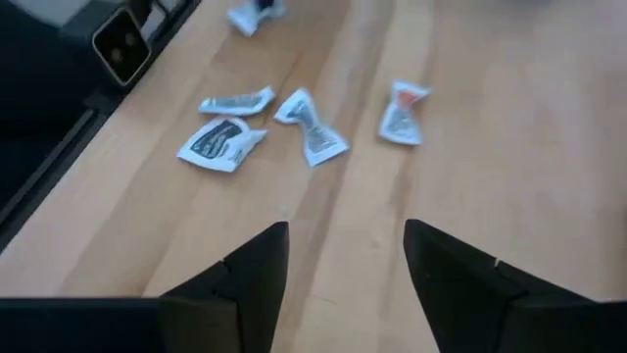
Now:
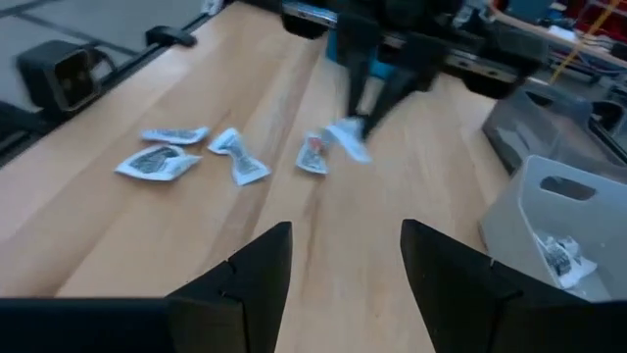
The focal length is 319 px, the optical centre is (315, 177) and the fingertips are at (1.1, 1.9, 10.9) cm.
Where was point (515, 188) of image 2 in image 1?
out of view
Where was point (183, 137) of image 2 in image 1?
[246, 106]
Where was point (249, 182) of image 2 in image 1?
[323, 162]
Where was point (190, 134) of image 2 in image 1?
[254, 100]
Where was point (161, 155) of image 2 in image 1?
[221, 135]
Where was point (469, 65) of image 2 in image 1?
out of view
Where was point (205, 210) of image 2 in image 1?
[273, 202]
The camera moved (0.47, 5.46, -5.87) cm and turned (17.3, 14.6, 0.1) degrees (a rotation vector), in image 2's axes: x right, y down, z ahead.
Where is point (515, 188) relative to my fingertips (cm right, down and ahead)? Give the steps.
In image 1: out of view, so can't triangulate
Depth by eye ≈ 27.8 cm
Right of the camera ≈ 17.6 cm
Down from the camera ≈ 1.0 cm
Offset = (right, down, depth) − fingertips = (17.6, 1.0, 27.8) − (1.1, 1.9, 10.9) = (16.5, -0.9, 16.9) cm
Between the fingers? no
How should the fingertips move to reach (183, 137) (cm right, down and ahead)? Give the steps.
In image 1: (246, 106)
Lens distortion: small
Corrected for the turn = (246, 106) rotated by (-17.3, -14.6, -0.1) degrees = (156, 202)
Parallax in y = 202 − 137 = 65 px
Pixels from centre = 202 − 177 = 25 px
Depth = (focal length × move down − pixels from centre × move ahead) / parallax = (319 × 5.46 − 25 × (-5.87)) / 65 = (1741.74 − (-146.75)) / 65 = 1888.49 / 65 = 29.1 cm
Right of the camera = (x − centre x) × depth / focal length = (183 − 315) × 29.1 / 319 = -12.0 cm
Down from the camera = (y − centre y) × depth / focal length = (137 − 177) × 29.1 / 319 = -3.6 cm
Offset = (right, down, depth) − fingertips = (-12.0, -3.6, 29.1) − (1.1, 1.9, 10.9) = (-13.1, -5.5, 18.2) cm
Between the fingers? no
